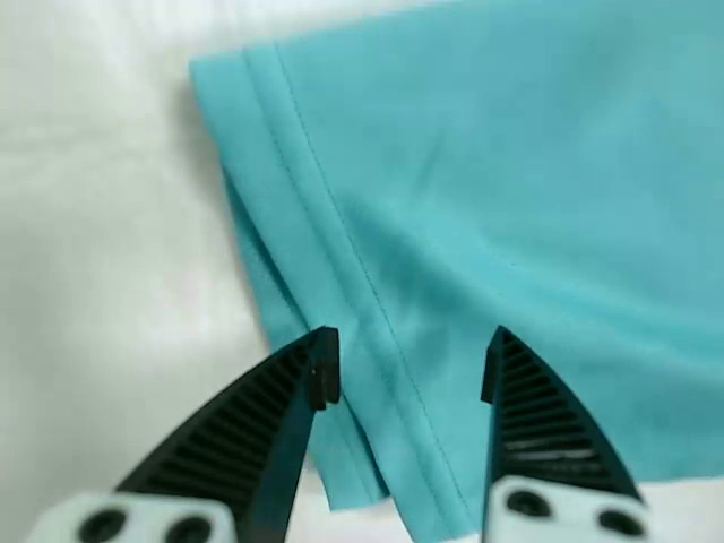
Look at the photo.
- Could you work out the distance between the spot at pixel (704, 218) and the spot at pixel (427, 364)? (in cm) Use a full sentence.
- Going straight from the spot at pixel (704, 218) to the spot at pixel (427, 364) covers 8.3 cm.
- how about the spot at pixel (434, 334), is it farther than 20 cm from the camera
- No
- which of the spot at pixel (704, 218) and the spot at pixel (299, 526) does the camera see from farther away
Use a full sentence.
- Of the spot at pixel (704, 218) and the spot at pixel (299, 526), the one with the larger depth is the spot at pixel (299, 526).
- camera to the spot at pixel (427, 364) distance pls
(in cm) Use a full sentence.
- Measured from the camera, the spot at pixel (427, 364) is 14.5 cm away.
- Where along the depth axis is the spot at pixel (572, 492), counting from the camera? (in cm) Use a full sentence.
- The spot at pixel (572, 492) lies at roughly 7.6 cm from the camera.
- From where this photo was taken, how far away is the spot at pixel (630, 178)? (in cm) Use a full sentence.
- Measured from the camera, the spot at pixel (630, 178) is 13.3 cm away.
